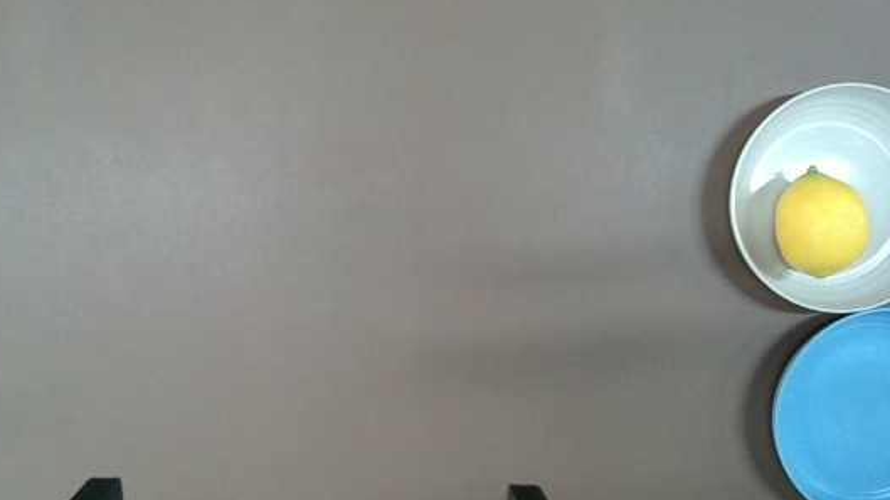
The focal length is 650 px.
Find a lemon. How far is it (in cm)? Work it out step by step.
Pixel: (820, 216)
Edges: (798, 270), (842, 183)
Size in the image = sqrt((842 - 798)**2 + (270 - 183)**2) = 97 px
Real size ~ 7.8 cm
Depth = focal length * real size / size in the image = 650 * 7.8 / 97 = 52.3 cm
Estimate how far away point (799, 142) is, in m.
0.572
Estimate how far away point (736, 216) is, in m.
0.569
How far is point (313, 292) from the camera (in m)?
0.588
